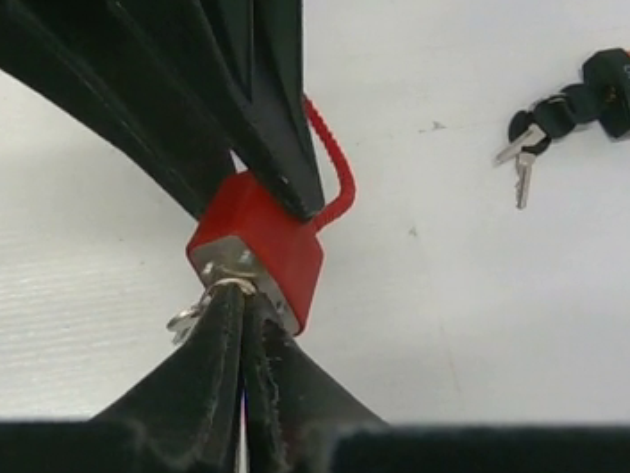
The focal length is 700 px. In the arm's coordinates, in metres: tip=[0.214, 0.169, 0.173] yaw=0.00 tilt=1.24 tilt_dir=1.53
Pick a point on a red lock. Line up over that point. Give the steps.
Red lock: at (250, 240)
Going straight down, the gripper lands at: (207, 399)
Gap right in the image ≈ 0.002 m
Gap up in the image ≈ 0.017 m
Image right, in the arm's axes = (cos(yaw), sin(yaw)) = (cos(0.00), sin(0.00)) = (1.000, 0.000)
Image up, in the arm's axes = (-sin(yaw), cos(yaw)) = (0.000, 1.000)
Move = gap right * image right + gap up * image up = 0.002 * (1.000, 0.000) + 0.017 * (0.000, 1.000) = (0.002, 0.017) m
Goal = tip + move = (0.214, 0.169) + (0.002, 0.017) = (0.216, 0.186) m
Length of the move = sqrt(0.002^2 + 0.017^2) = 0.017 m
Already lined up (within 0.02 m)? 0.017 < 0.02, so yes
